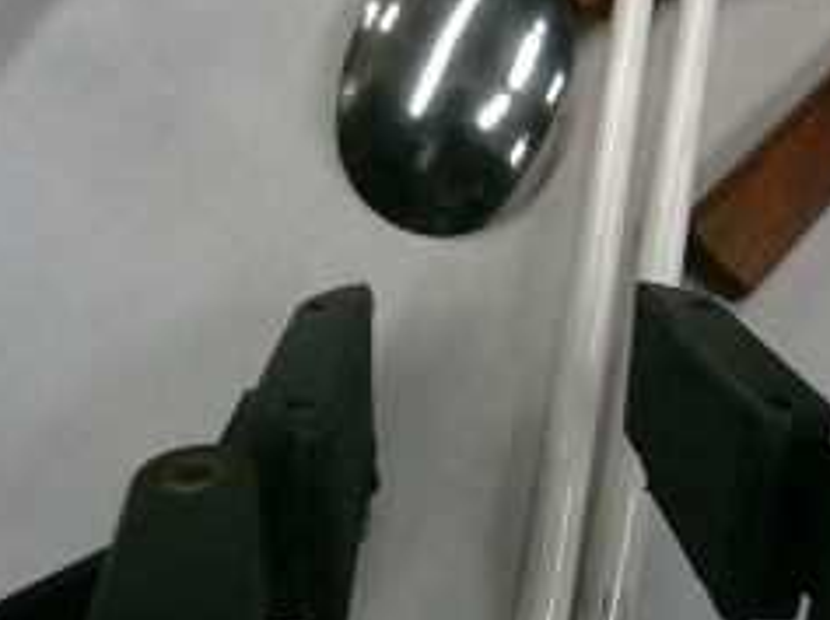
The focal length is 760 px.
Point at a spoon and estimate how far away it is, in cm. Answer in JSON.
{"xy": [453, 78], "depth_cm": 12.3}
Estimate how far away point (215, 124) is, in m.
0.127
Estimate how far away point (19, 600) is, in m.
0.061
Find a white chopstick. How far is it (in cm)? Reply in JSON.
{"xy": [614, 555], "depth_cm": 12.5}
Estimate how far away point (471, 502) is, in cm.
12.3
